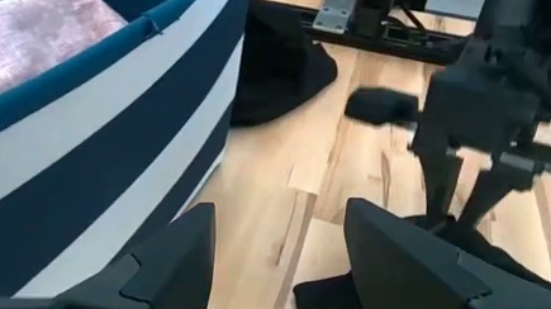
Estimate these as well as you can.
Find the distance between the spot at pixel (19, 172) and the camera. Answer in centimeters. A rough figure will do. 13 cm
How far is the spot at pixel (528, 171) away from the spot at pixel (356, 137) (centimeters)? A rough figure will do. 25 cm
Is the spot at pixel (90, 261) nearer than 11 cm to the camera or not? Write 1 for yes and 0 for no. 0
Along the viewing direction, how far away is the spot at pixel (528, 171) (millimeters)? 261 mm
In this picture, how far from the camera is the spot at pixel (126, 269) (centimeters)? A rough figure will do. 7 cm
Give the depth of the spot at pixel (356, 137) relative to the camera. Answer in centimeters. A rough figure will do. 51 cm
